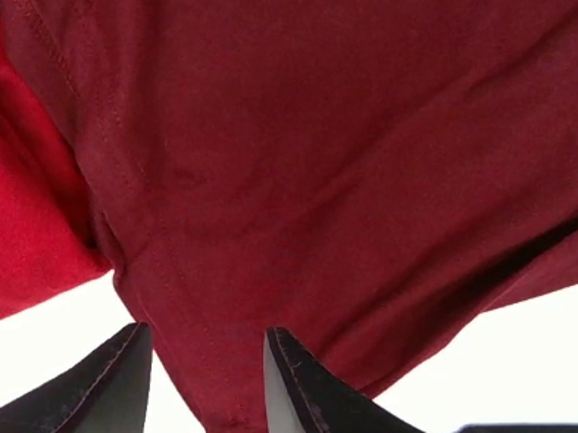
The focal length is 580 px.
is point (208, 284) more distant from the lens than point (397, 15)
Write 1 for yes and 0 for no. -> 1
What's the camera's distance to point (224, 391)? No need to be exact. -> About 26 cm.
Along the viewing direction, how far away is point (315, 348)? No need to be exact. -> 25 cm or so.
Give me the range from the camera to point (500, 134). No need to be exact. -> I'd say 22 cm.
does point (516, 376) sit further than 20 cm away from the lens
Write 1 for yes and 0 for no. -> 1
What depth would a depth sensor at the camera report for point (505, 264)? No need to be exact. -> 23 cm, roughly.
